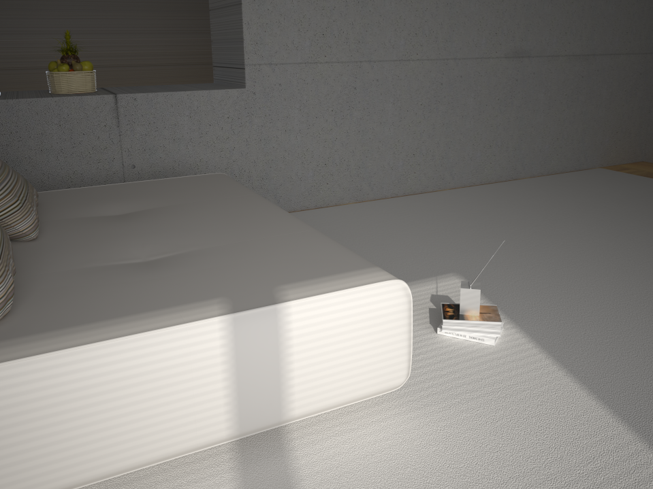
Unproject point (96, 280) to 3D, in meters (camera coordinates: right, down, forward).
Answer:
(-0.82, 0.13, 2.16)

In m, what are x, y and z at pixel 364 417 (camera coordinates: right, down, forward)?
(0.14, 0.63, 2.25)

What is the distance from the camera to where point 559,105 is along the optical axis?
5.92m

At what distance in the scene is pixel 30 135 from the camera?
3.92m

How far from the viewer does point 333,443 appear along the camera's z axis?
2.11m

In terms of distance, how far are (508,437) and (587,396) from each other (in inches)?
17.4

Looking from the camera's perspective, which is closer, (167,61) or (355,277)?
(355,277)

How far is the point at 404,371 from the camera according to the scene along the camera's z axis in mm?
2217

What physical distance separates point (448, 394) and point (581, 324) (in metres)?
0.95

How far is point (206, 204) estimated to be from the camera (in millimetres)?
3146

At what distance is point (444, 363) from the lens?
2594mm

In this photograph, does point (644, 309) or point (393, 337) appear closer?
point (393, 337)

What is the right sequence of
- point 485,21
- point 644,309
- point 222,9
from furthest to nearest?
point 485,21 → point 222,9 → point 644,309

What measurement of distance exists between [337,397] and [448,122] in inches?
149

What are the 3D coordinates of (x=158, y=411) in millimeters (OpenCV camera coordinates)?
(-493, 489, 1820)

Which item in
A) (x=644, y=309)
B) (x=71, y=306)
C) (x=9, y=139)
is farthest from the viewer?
(x=9, y=139)

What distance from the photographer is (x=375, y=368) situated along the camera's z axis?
7.05 feet

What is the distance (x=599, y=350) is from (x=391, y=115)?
116 inches

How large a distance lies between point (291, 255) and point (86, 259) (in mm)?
803

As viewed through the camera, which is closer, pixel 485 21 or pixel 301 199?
pixel 301 199

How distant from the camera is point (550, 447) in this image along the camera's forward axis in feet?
6.78

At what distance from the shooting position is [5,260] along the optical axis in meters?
1.96

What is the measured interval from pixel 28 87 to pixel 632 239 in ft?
22.8
